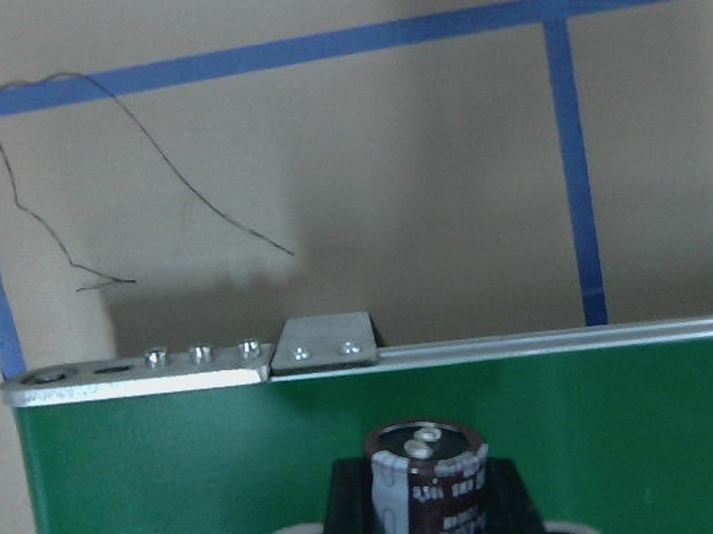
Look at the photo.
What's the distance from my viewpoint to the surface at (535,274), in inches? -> 10.0 in
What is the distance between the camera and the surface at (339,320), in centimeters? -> 24.3 cm
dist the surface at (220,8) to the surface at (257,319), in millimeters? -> 124 mm
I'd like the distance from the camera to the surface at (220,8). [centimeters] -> 24.1 cm
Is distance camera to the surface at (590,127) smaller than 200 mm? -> no
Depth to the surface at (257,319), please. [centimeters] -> 25.5 cm
